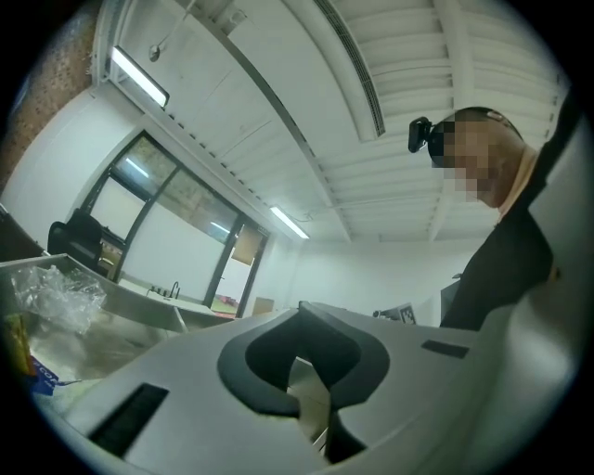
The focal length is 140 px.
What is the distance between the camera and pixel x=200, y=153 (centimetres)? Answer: roughly 170.9 cm
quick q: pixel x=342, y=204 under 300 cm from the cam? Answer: yes
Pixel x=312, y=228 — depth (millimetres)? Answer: roughly 3212 mm
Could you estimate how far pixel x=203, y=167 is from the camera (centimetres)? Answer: roughly 194.9 cm
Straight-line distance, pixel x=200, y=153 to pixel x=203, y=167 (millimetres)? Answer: roughly 278 mm
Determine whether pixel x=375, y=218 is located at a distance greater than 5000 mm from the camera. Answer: no
